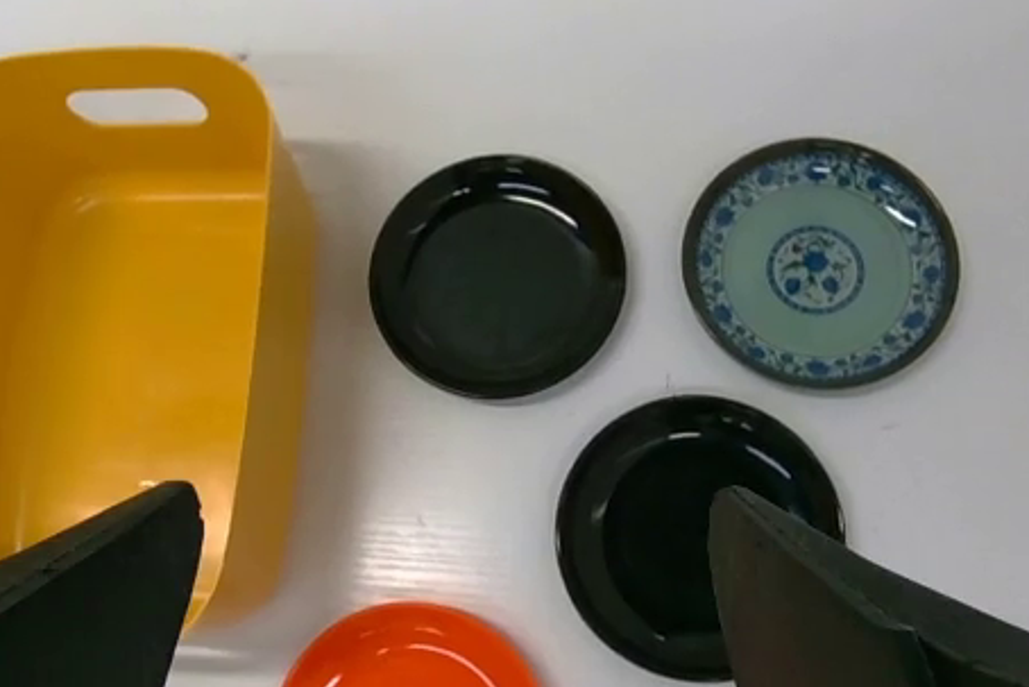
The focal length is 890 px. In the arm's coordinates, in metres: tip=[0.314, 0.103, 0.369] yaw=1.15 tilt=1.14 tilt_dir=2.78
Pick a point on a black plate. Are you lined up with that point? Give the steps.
Black plate: at (633, 522)
Going straight down, the gripper lands at: (566, 594)
Error right in the image ≈ 0.037 m
Error up in the image ≈ 0.037 m
Image right, in the arm's axes = (cos(yaw), sin(yaw)) = (cos(1.15), sin(1.15)) = (0.408, 0.913)
Image up, in the arm's axes = (-sin(yaw), cos(yaw)) = (-0.913, 0.408)
Move = error right × image right + error up × image up = 0.037 × (0.408, 0.913) + 0.037 × (-0.913, 0.408) = (-0.019, 0.049) m
Target = tip + move = (0.314, 0.103) + (-0.019, 0.049) = (0.295, 0.152) m
Length of the move = √((-0.019)² + 0.049²) = 0.053 m
Lined up (within 0.02 m)? 0.053 ≥ 0.02, so no
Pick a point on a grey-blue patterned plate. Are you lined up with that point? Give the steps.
Grey-blue patterned plate: at (819, 250)
Going straight down, the gripper lands at: (566, 594)
Error right in the image ≈ 0.150 m
Error up in the image ≈ 0.193 m
Image right, in the arm's axes = (cos(yaw), sin(yaw)) = (cos(1.15), sin(1.15)) = (0.408, 0.913)
Image up, in the arm's axes = (-sin(yaw), cos(yaw)) = (-0.913, 0.408)
Move = error right × image right + error up × image up = 0.150 × (0.408, 0.913) + 0.193 × (-0.913, 0.408) = (-0.115, 0.216) m
Target = tip + move = (0.314, 0.103) + (-0.115, 0.216) = (0.199, 0.319) m
Length of the move = √((-0.115)² + 0.216²) = 0.245 m
Lined up (within 0.02 m)? 0.245 ≥ 0.02, so no
